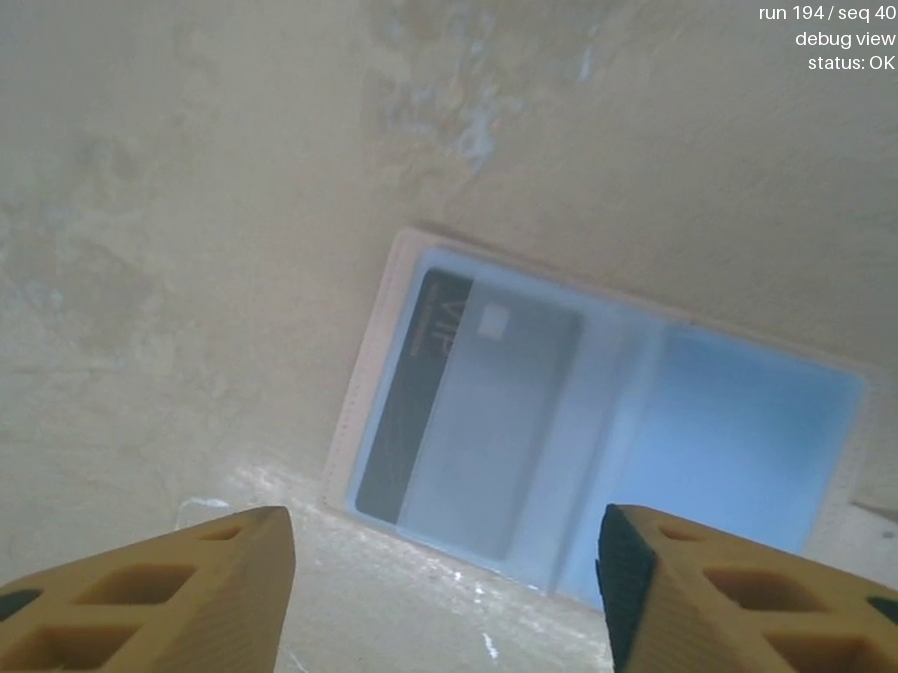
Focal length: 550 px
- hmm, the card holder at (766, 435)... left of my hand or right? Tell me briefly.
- Pretty sure it's right.
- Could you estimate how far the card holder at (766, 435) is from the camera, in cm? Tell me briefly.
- Estimated at 17.3 cm.
